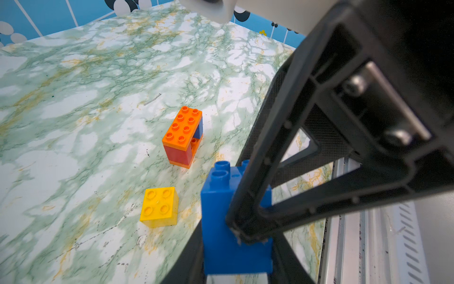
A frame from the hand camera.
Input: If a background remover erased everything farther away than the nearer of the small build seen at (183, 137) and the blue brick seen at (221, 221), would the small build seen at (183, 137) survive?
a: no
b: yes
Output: a: no
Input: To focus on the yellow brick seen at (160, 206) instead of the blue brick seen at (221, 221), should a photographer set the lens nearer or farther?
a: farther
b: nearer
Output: a: farther
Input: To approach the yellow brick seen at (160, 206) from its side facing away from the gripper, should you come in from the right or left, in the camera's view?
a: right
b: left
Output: b: left
